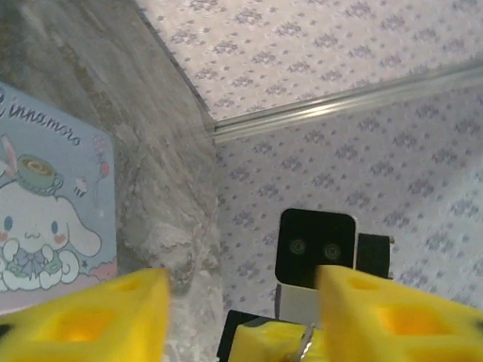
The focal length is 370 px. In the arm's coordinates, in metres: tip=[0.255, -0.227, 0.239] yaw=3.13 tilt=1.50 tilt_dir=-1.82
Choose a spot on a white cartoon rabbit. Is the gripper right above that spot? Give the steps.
White cartoon rabbit: pixel (16, 205)
Spot straight below the gripper: left of the picture
Error right in the picture: about 0.034 m
Error up in the picture: about 0.091 m
Picture right, in the arm's axes = (cos(yaw), sin(yaw)) = (cos(3.13), sin(3.13)) = (-1.000, 0.012)
Picture up, in the arm's axes = (-sin(yaw), cos(yaw)) = (-0.012, -1.000)
Move = error right * picture right + error up * picture up = 0.034 * (-1.000, 0.012) + 0.091 * (-0.012, -1.000) = (-0.035, -0.091) m
Target = tip + move = (0.255, -0.227) + (-0.035, -0.091) = (0.220, -0.318) m
Distance to move = sqrt((-0.035)^2 + (-0.091)^2) = 0.097 m
Lined up (within 0.02 m)? 0.097 >= 0.02, so no
